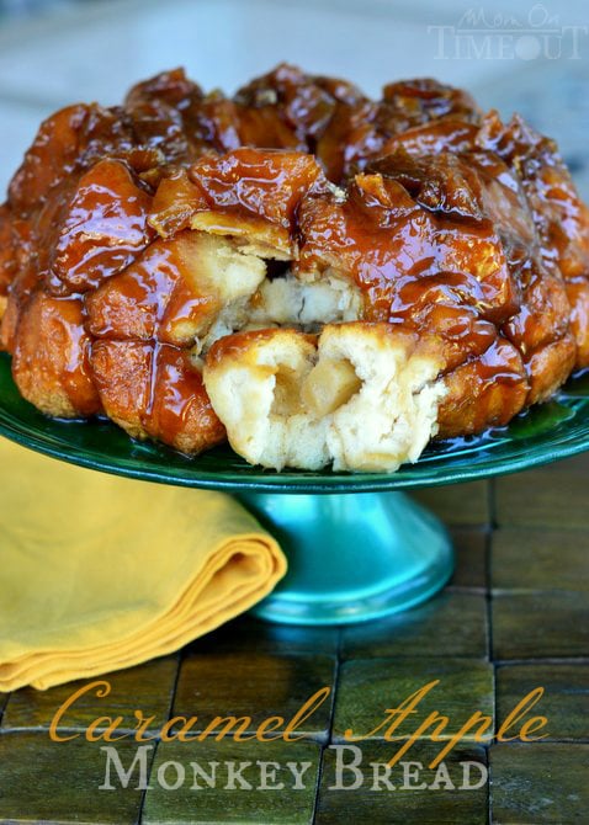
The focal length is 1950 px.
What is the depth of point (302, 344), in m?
0.71
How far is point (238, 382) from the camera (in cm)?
70.7
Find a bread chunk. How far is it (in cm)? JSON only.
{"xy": [327, 397], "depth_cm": 71.8}
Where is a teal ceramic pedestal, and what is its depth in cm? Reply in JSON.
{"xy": [351, 554], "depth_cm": 81.5}
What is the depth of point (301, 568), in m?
0.81
